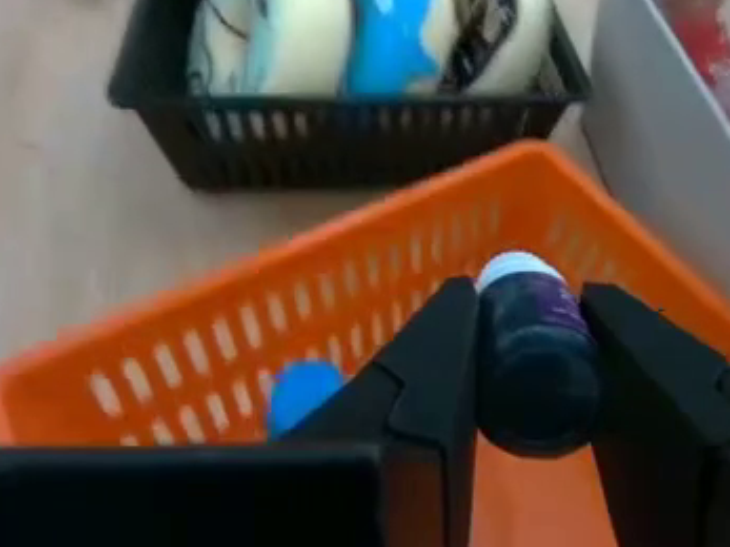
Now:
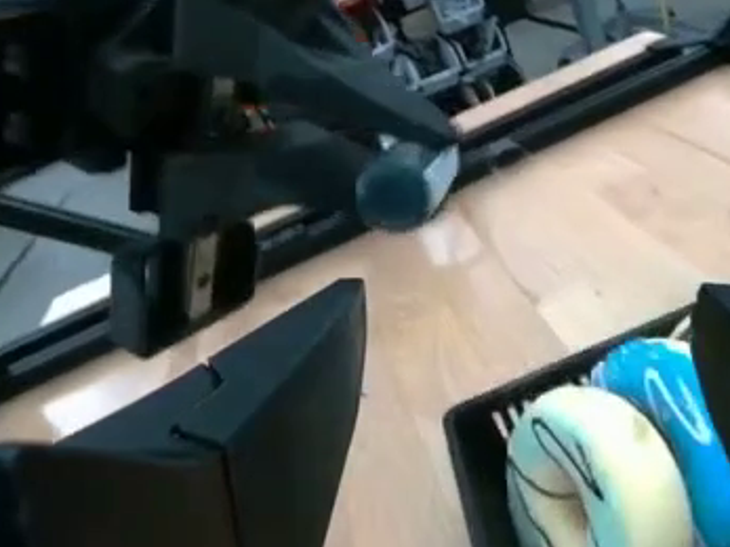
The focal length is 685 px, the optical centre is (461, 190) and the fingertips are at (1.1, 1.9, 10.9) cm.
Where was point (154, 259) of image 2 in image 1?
out of view
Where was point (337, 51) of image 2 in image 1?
out of view
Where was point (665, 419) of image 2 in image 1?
out of view
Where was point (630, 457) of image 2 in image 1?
out of view
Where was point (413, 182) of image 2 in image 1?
out of view
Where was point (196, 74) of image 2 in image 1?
out of view
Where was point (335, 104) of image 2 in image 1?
out of view
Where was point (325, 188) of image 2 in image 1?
out of view
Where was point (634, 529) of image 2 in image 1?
[281, 47]
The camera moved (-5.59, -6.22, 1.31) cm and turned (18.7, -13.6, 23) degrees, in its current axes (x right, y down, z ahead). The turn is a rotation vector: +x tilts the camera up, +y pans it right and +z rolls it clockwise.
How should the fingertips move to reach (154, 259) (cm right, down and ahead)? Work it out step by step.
Match in image 1: out of view, so can't triangulate
Estimated depth: about 21.2 cm
Right of the camera = (x - centre x) * depth / focal length = (154 - 461) * 21.2 / 685 = -9.5 cm
Down from the camera = (y - centre y) * depth / focal length = (259 - 190) * 21.2 / 685 = 2.1 cm
From the fingertips = (right, down, depth) - fingertips = (-9.5, 2.1, 21.2) - (1.1, 1.9, 10.9) = (-10.6, 0.2, 10.3) cm
Between the fingers? no
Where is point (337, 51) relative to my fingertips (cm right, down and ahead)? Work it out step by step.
Match in image 1: out of view, so can't triangulate
Estimated depth: about 18.7 cm
Right of the camera = (x - centre x) * depth / focal length = (337 - 461) * 18.7 / 685 = -3.4 cm
Down from the camera = (y - centre y) * depth / focal length = (51 - 190) * 18.7 / 685 = -3.8 cm
From the fingertips = (right, down, depth) - fingertips = (-3.4, -3.8, 18.7) - (1.1, 1.9, 10.9) = (-4.5, -5.7, 7.8) cm
Between the fingers? no
